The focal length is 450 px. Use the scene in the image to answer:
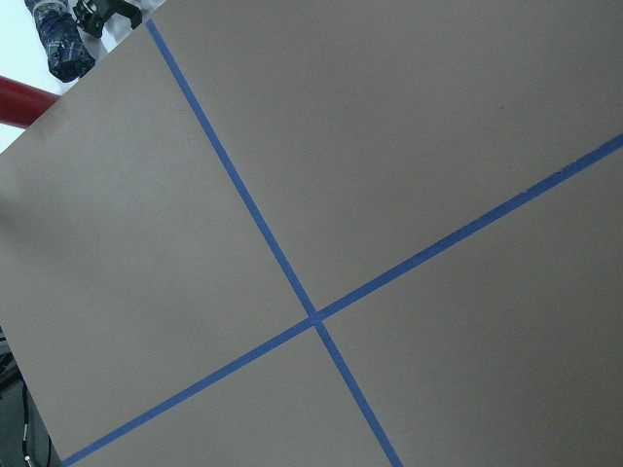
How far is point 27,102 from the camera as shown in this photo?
2.021 feet

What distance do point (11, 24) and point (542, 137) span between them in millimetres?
797

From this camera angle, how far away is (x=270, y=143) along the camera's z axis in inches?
19.24

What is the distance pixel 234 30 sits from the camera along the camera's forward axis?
50.0 centimetres

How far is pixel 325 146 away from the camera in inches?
18.46

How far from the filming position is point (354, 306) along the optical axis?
46.1cm

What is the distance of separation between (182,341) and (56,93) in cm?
44.7

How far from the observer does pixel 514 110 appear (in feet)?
1.35

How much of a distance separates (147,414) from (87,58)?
0.50m

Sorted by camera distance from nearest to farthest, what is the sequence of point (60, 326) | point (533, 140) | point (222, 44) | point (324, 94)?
point (533, 140) < point (324, 94) < point (222, 44) < point (60, 326)

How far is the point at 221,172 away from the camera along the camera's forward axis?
0.51 m

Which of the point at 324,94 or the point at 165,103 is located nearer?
the point at 324,94

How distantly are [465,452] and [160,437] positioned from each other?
13.65 inches

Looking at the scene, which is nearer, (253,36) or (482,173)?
(482,173)

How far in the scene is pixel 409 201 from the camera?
443 millimetres

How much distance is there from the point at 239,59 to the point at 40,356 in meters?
0.46

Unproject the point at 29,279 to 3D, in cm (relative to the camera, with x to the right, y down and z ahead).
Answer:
(-37.6, 5.8, 60.1)

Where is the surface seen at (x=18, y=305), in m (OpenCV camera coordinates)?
(-0.396, 0.093, 0.609)

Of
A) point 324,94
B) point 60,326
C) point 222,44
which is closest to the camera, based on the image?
point 324,94

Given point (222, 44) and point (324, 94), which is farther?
point (222, 44)

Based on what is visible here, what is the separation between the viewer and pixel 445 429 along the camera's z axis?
0.43 meters

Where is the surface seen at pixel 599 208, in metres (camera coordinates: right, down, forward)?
(0.249, -0.024, 0.391)

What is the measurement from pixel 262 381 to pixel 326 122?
0.29m
